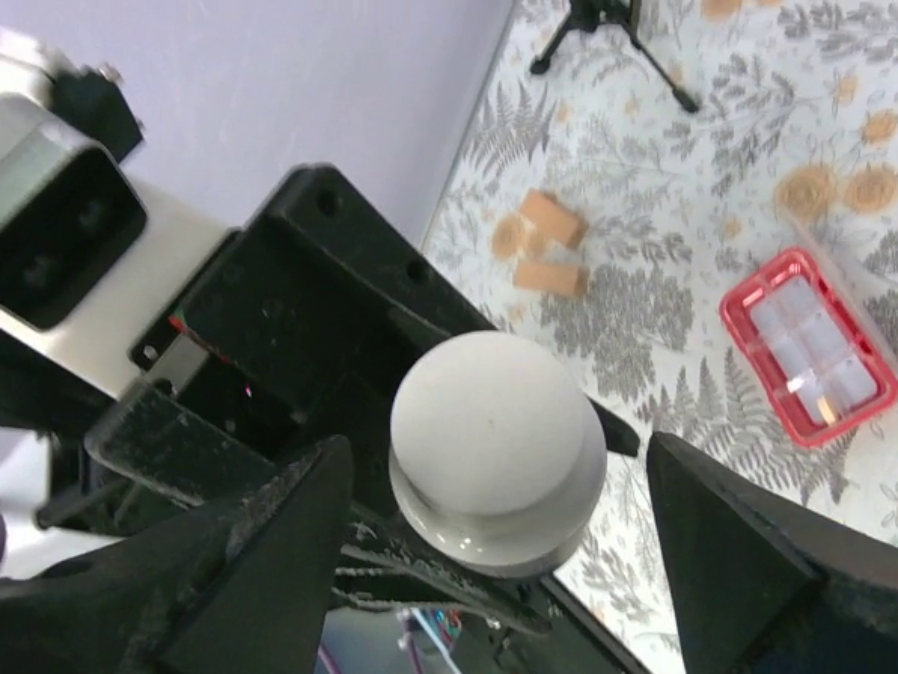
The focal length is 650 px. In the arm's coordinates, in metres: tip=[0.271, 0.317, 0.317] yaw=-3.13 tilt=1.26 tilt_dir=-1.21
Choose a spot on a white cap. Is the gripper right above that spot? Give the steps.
White cap: at (497, 445)
Going straight down, the gripper lands at: (498, 449)
Offset right in the image ≈ 0.013 m
Offset up in the image ≈ -0.001 m
Image right, in the arm's axes = (cos(yaw), sin(yaw)) = (cos(-3.13), sin(-3.13)) = (-1.000, -0.012)
Image up, in the arm's axes = (-sin(yaw), cos(yaw)) = (0.012, -1.000)
Move = offset right × image right + offset up × image up = 0.013 × (-1.000, -0.012) + (-0.001) × (0.012, -1.000) = (-0.013, 0.001) m
Goal = tip + move = (0.271, 0.317) + (-0.013, 0.001) = (0.258, 0.318) m
Distance to move = √((-0.013)² + 0.001²) = 0.013 m
Lined up (within 0.02 m)? 0.013 < 0.02, so yes
